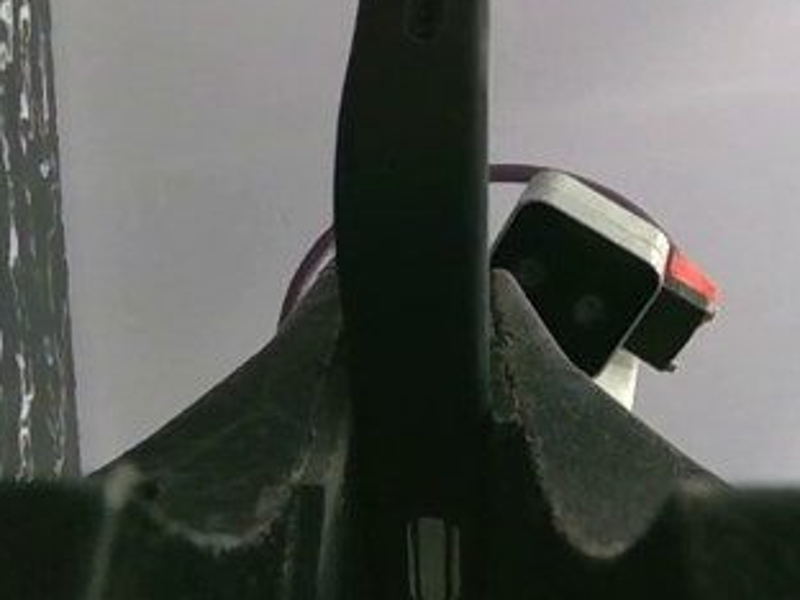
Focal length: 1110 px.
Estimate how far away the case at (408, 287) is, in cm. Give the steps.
Real size ≈ 1.3 cm
Endpoints: (342, 287), (488, 287)
Size in pixels = 488 - 342 = 146 px
Distance = focal length · real size / size in pixels = 1110 · 1.3 / 146 = 9.9 cm
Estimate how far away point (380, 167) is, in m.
0.094
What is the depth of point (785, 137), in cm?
84.6
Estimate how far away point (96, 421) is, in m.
0.777
